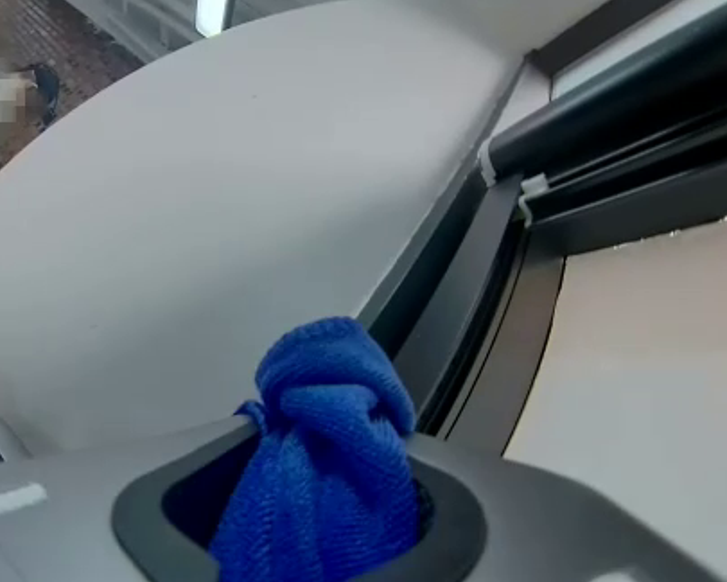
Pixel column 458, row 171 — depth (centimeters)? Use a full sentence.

Pixel column 458, row 171 is at a depth of 30 centimeters.

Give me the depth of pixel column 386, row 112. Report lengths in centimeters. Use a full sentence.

In camera coordinates, pixel column 386, row 112 has a depth of 27 centimeters.

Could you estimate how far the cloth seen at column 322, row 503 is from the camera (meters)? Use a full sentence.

The cloth seen at column 322, row 503 sits 0.07 meters from the camera.

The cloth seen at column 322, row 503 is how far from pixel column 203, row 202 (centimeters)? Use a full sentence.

From pixel column 203, row 202 to the cloth seen at column 322, row 503 it is 18 centimeters.

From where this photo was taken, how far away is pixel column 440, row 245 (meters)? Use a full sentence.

The distance between the lens and pixel column 440, row 245 is 0.22 meters.

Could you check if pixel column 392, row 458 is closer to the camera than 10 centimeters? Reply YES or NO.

YES

